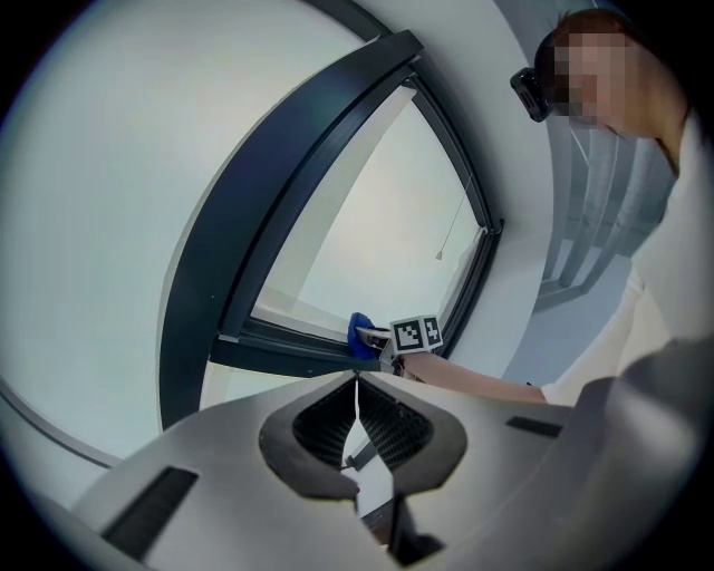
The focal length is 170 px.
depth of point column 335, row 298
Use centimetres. 41.9
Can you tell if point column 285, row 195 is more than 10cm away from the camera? Yes.
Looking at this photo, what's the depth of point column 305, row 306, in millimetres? 381
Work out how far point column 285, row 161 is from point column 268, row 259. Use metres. 0.140
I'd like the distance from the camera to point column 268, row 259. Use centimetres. 23.3
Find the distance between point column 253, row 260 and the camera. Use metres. 0.222
